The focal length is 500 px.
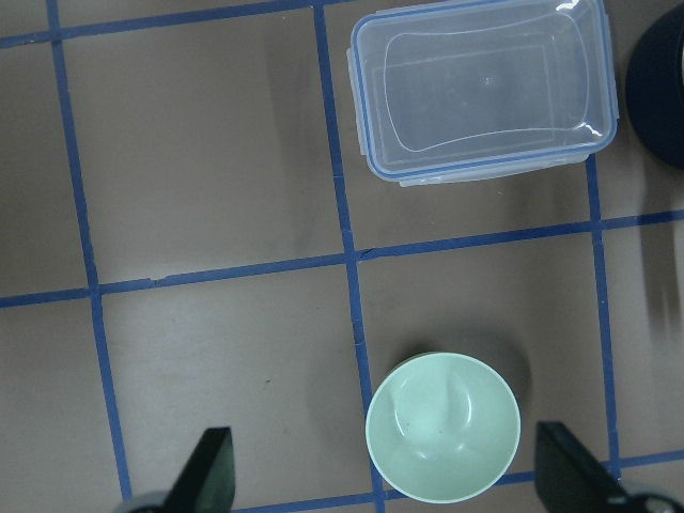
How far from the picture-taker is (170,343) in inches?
18.86

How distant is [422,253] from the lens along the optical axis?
0.48 metres

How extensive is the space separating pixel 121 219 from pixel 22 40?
189 mm

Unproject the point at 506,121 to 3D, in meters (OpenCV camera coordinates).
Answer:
(0.130, -0.108, 0.398)

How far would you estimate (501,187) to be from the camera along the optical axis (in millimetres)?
473

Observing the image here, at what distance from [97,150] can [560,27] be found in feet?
1.37

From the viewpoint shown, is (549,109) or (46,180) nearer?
(549,109)

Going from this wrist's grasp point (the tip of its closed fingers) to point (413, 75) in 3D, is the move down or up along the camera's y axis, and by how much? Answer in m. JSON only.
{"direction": "up", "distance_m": 0.202}

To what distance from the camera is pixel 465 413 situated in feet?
1.57

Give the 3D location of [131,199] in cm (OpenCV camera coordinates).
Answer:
(-20.0, -5.4, 46.9)

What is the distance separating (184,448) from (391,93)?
1.258 feet

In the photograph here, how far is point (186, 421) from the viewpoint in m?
0.48

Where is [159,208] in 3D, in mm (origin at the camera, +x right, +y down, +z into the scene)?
(-174, -45, 470)

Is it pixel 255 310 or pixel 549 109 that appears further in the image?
pixel 255 310

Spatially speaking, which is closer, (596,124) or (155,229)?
(596,124)

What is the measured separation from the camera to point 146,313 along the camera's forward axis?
1.563 ft

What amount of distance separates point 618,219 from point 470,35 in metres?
0.23

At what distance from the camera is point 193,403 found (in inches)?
19.05

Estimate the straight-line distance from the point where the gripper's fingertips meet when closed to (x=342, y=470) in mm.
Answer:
365

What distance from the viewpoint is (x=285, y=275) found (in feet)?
1.56

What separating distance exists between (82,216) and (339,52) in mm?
286

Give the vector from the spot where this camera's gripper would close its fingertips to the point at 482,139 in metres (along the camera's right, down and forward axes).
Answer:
(0.099, -0.151, 0.238)

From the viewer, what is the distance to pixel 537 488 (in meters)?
0.14

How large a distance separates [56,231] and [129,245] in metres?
0.07

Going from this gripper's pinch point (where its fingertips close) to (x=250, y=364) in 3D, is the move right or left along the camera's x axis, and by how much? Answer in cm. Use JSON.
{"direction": "left", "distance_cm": 10.2}
